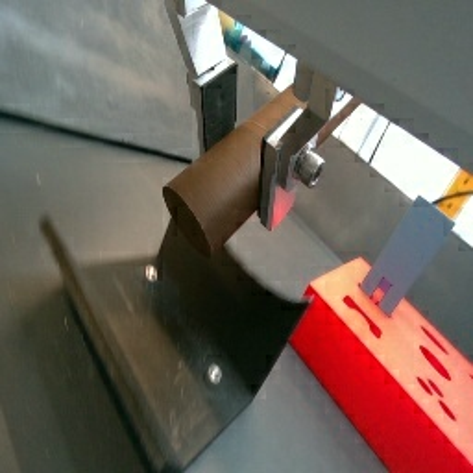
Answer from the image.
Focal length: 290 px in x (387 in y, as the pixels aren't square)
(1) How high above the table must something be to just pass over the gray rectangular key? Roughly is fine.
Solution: About 14 cm.
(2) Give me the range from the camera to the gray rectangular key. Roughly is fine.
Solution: About 30 cm.
